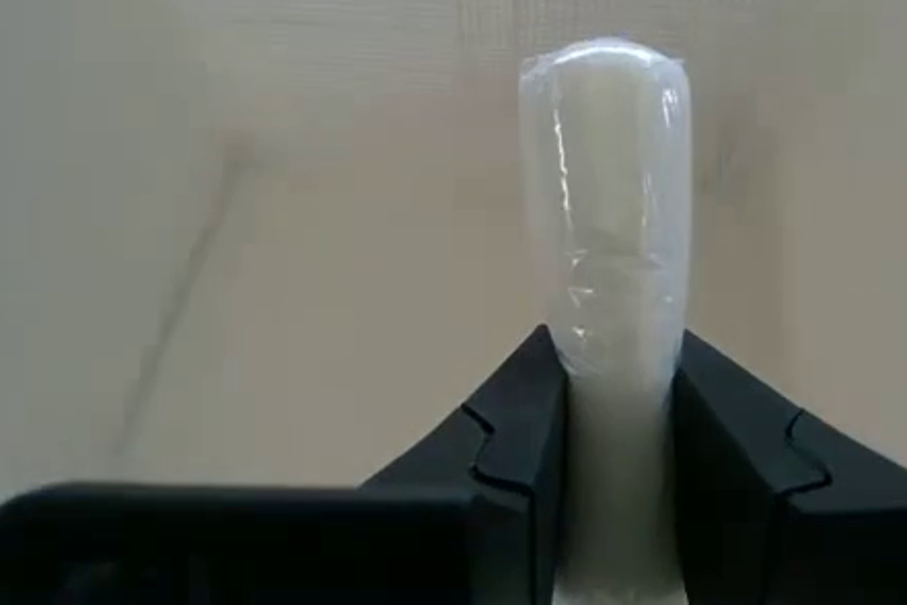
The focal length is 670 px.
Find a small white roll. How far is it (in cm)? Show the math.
Position in the image: (607, 103)
Endpoints: (551, 323), (684, 317)
Apparent size = sqrt((684 - 551)**2 + (323 - 317)**2) = 133 px
Actual size ~ 1.8 cm
Depth = focal length * actual size / apparent size = 670 * 1.8 / 133 = 9.1 cm
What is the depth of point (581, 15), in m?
0.26
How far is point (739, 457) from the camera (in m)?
0.06
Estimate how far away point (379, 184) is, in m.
0.34
